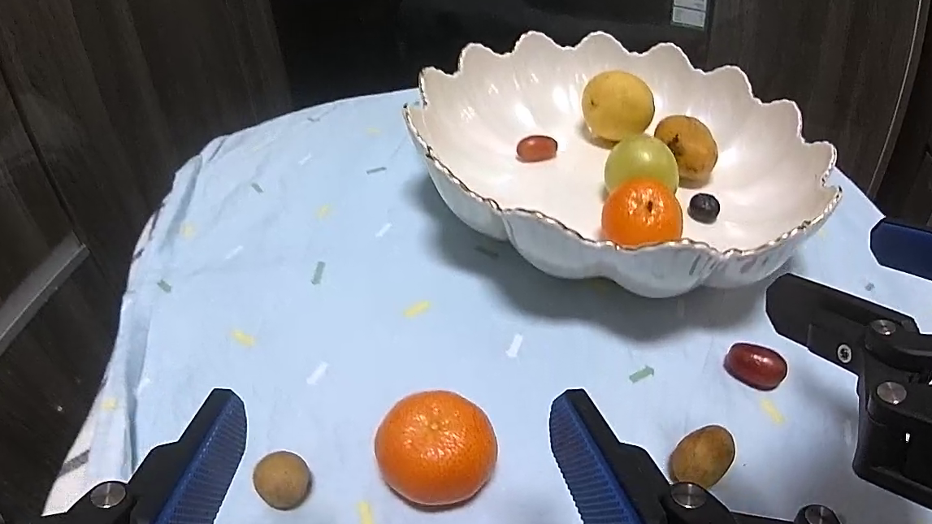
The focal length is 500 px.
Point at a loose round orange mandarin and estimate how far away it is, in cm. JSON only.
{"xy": [435, 448], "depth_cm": 16.6}
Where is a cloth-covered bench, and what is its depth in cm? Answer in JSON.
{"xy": [257, 281], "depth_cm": 28.1}
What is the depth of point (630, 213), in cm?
23.8
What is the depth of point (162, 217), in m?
0.337
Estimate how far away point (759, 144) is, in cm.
29.0
